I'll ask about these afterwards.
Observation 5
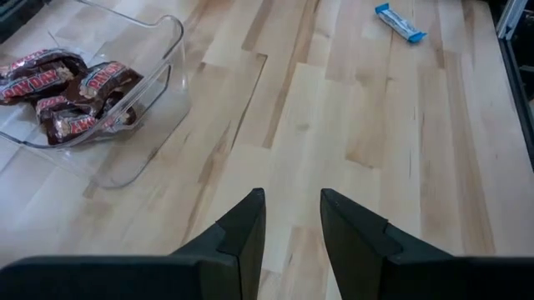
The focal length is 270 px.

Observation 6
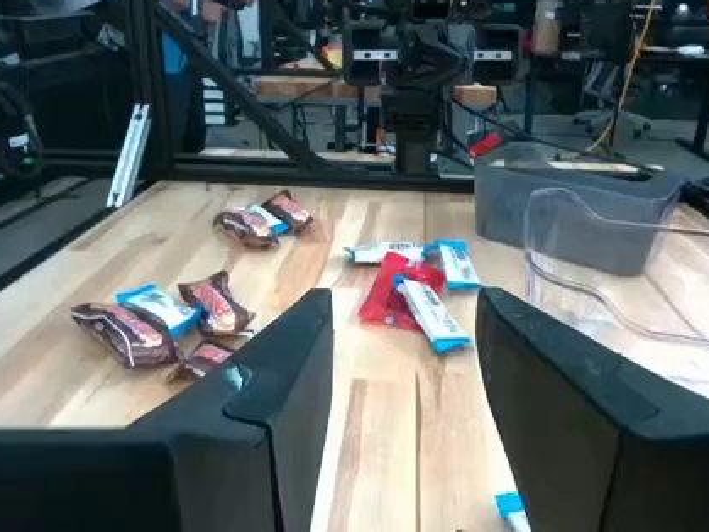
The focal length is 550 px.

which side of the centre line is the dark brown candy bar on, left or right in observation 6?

Left

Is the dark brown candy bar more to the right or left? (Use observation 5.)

Left

